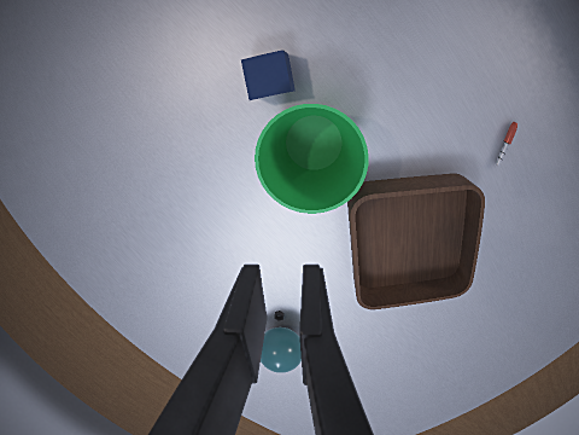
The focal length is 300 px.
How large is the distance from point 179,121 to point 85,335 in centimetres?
261.6

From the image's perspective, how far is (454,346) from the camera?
1.354 feet

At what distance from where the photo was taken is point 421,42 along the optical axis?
242 mm

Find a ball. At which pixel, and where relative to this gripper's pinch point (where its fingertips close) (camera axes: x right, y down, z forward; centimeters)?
[281,349], offset (-1.1, 14.9, 27.2)

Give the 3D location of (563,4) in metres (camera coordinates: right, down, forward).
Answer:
(0.322, -0.264, 0.178)

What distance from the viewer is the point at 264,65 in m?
0.237

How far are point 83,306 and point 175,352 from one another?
6.456 feet

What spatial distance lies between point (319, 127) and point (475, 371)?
1.756 feet

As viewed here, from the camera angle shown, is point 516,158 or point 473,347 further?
point 473,347

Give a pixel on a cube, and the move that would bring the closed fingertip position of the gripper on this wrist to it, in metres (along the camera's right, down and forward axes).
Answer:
(268, 75), offset (-0.019, -0.147, 0.150)

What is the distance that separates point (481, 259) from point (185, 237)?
0.394 metres

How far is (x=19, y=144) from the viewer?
335 mm

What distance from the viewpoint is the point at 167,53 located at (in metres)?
0.272

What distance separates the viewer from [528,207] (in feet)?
0.979

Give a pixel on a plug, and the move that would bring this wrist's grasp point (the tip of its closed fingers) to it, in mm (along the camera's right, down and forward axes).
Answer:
[507,143], offset (245, -109, 173)

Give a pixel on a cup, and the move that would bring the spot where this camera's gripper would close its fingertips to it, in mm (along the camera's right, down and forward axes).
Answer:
(311, 158), offset (25, -84, 213)

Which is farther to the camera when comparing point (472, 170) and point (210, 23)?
point (472, 170)

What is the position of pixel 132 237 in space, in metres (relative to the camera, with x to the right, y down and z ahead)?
(-0.221, 0.027, 0.378)

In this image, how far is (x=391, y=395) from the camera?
0.484m

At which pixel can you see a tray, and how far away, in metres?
(414, 239), 0.332 metres

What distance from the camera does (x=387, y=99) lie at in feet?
0.893
